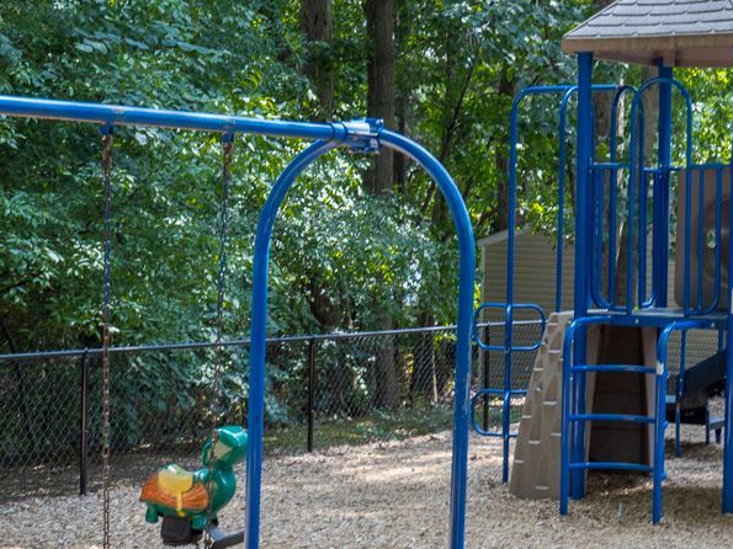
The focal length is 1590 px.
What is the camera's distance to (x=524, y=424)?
1053 centimetres

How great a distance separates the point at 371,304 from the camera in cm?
1782

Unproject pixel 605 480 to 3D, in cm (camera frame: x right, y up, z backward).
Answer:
(165, -143, -1094)

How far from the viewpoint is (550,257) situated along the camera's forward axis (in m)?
20.0

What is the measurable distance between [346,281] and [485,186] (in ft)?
24.7

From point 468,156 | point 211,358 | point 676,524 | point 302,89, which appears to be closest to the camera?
point 676,524

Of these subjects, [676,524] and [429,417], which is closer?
[676,524]

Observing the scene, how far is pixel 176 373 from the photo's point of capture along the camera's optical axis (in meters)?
13.6

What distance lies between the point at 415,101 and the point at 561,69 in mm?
5994

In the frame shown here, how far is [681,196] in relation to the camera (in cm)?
979

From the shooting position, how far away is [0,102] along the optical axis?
16.9ft

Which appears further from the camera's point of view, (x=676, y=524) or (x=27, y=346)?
(x=27, y=346)

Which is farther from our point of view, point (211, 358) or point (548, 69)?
point (548, 69)

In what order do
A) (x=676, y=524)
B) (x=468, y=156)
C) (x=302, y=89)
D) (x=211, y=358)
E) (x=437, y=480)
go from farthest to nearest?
1. (x=468, y=156)
2. (x=302, y=89)
3. (x=211, y=358)
4. (x=437, y=480)
5. (x=676, y=524)

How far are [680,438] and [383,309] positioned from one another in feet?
16.8

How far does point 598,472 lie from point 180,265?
3835 millimetres

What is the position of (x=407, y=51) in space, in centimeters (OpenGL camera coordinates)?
(53, 290, -2061)

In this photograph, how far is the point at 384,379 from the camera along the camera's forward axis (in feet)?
55.9

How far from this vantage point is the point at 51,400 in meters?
12.6

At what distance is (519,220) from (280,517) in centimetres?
1423

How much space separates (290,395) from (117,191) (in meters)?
5.44

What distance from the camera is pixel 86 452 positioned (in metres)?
11.5

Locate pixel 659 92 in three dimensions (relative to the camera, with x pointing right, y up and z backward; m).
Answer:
(1.96, 1.22, -10.51)
